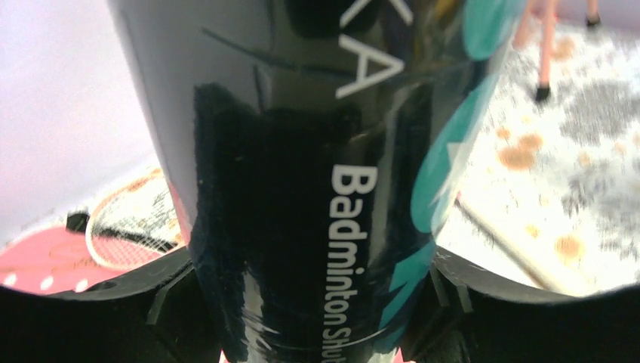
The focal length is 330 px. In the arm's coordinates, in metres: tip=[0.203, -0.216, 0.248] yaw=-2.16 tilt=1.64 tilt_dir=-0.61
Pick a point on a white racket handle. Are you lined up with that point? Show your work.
White racket handle: pixel (561, 279)
Going straight down, the gripper lands: below the picture
Gap right in the picture: about 0.182 m
Gap up in the picture: about 0.059 m
Picture right, in the arm's axes = (cos(yaw), sin(yaw)) = (cos(-2.16), sin(-2.16)) = (-0.556, -0.831)
Picture up, in the arm's axes = (-sin(yaw), cos(yaw)) = (0.831, -0.556)
Move = gap right * picture right + gap up * picture up = 0.182 * (-0.556, -0.831) + 0.059 * (0.831, -0.556) = (-0.052, -0.184) m
Target = tip + move = (0.203, -0.216) + (-0.052, -0.184) = (0.151, -0.400) m
Length of the move = sqrt((-0.052)^2 + (-0.184)^2) = 0.191 m
Lined up (within 0.02 m)? 0.191 >= 0.02, so no
